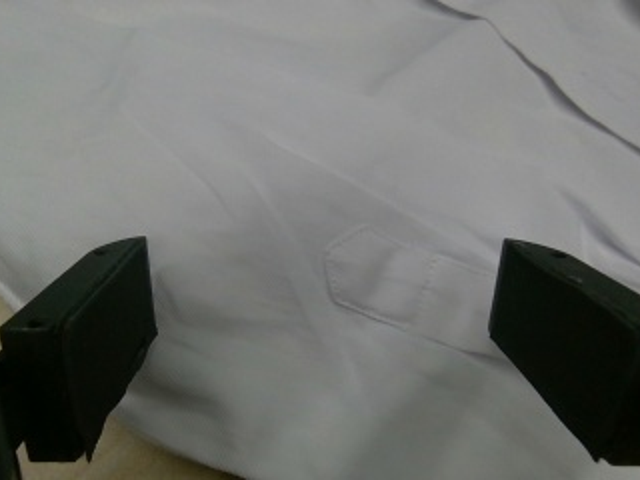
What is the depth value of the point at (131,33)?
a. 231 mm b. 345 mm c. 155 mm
c.
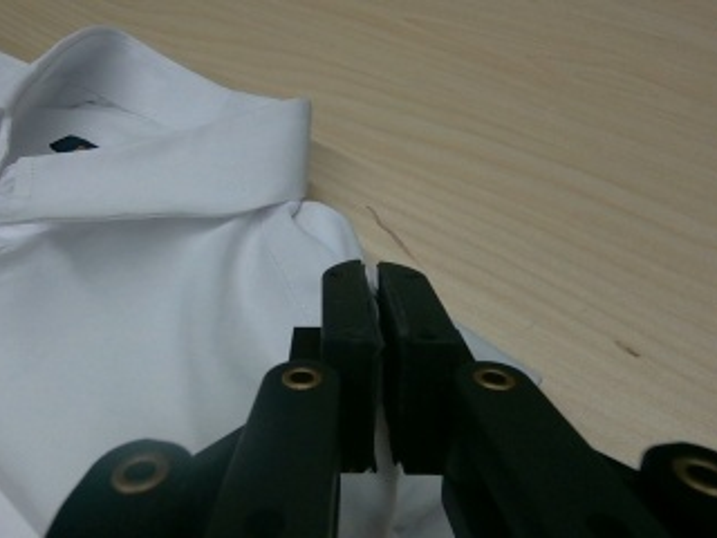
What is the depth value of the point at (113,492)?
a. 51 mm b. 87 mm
a.
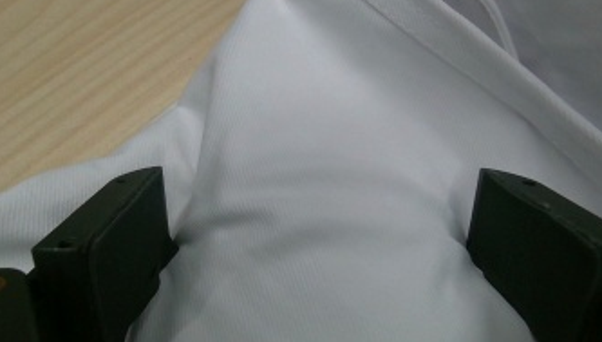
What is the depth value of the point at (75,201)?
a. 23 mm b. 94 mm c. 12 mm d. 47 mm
b.
